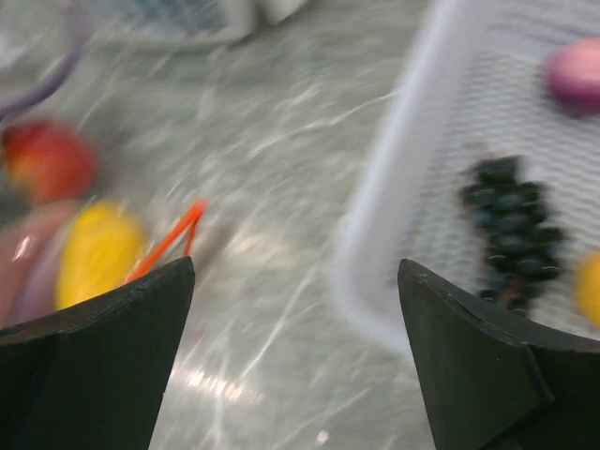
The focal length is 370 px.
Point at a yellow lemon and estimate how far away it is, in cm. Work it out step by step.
Pixel: (107, 241)
Opposite edges: (64, 249), (129, 270)
Size in pixels = sqrt((129 - 64)^2 + (270 - 249)^2) = 68 px
Physical size: about 5.8 cm
Distance from the camera = focal length * physical size / size in pixels = 370 * 5.8 / 68 = 31.6 cm
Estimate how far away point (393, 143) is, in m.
0.242
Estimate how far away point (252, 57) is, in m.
0.387
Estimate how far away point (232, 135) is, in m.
0.368
